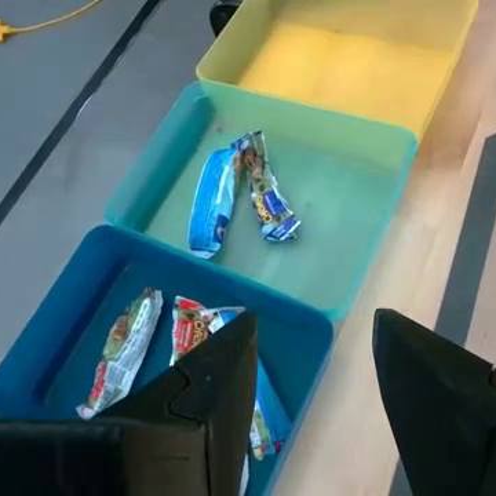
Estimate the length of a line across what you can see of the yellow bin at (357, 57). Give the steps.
Real size ≈ 25.8 cm
Edge pixels: (231, 22), (450, 70)
Size in the image = sqrt((450 - 231)^2 + (70 - 22)^2) = 224 px
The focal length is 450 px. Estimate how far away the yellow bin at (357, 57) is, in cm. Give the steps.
Distance from the camera = focal length * real size / size in the image = 450 * 25.8 / 224 = 51.8 cm
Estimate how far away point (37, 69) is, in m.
2.117
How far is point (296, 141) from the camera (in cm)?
48.7
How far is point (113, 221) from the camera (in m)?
0.442
